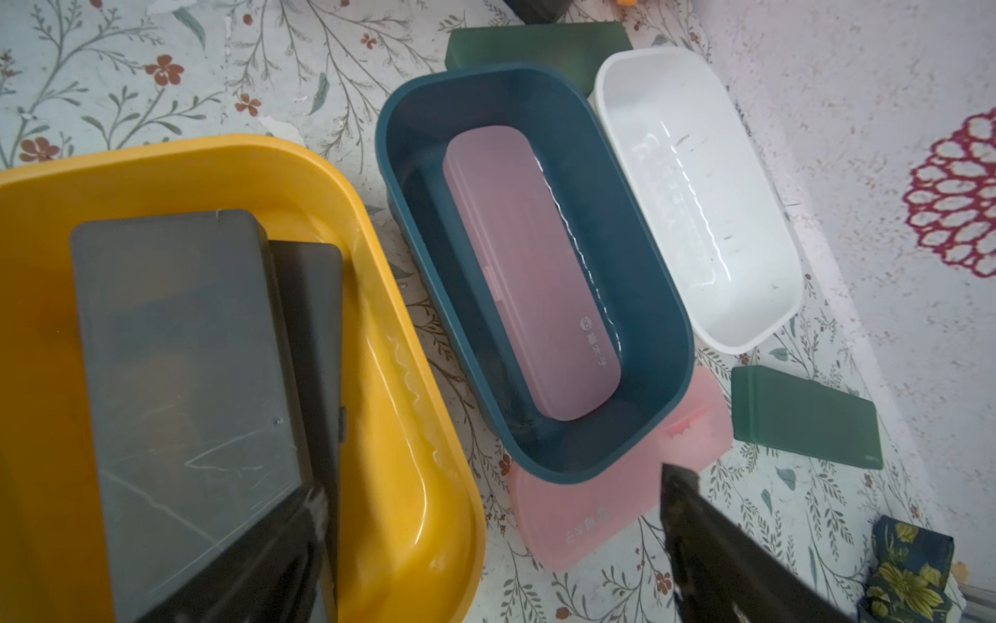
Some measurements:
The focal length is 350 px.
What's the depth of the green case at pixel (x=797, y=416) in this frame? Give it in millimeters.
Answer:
345 mm
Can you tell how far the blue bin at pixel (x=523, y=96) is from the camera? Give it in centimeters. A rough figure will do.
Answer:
27 cm
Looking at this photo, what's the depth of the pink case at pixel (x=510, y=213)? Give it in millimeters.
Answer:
266 mm
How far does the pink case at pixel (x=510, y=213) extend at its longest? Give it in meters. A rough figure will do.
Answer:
0.22 m
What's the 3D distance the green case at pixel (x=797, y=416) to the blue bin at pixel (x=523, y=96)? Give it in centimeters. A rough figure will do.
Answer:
38 cm
